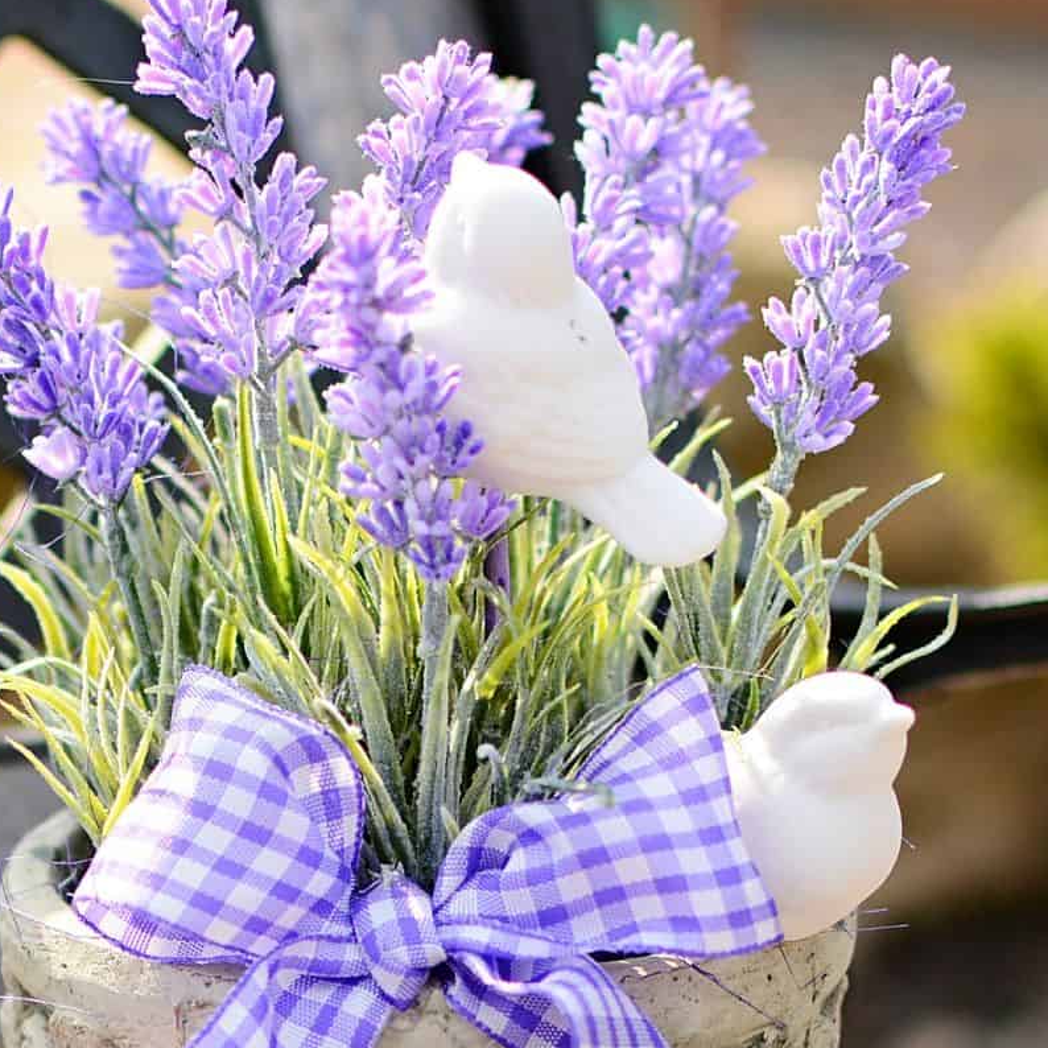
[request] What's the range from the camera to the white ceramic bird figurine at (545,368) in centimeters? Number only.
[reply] 43.5
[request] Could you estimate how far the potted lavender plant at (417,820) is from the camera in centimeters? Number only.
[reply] 46.6
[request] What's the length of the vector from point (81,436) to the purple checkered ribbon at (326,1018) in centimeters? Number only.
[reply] 9.7
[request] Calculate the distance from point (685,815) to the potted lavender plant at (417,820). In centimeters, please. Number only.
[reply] 4.6
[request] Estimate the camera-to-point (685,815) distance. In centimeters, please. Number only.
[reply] 44.1
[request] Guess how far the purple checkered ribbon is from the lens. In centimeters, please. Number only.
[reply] 44.0
